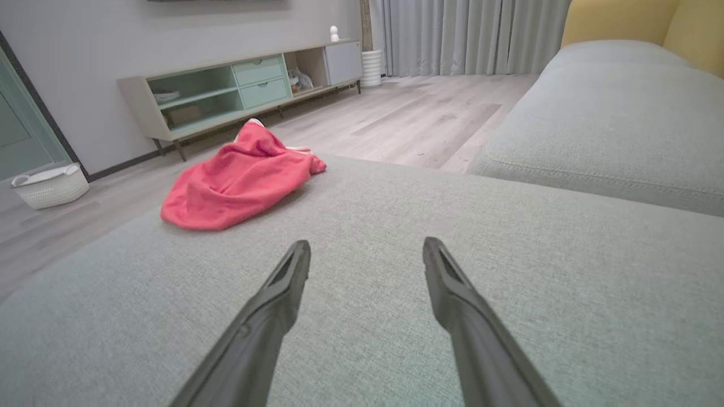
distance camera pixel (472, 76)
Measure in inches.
124.1in from the camera.
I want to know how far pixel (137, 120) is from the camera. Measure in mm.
Around 1751mm.
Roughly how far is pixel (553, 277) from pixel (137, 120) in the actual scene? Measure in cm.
Straight line: 232.9cm.
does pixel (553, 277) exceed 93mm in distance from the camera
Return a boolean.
True
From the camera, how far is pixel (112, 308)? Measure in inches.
Roughly 9.4in from the viewpoint.
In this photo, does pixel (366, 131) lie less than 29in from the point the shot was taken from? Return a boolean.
False
